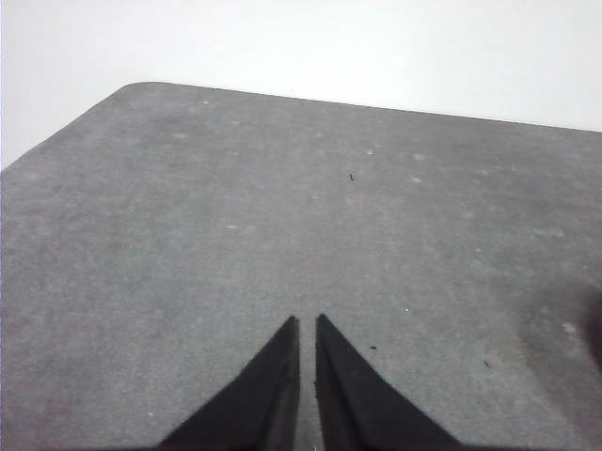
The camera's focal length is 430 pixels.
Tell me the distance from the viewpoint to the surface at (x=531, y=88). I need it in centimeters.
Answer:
roughly 69.7 cm
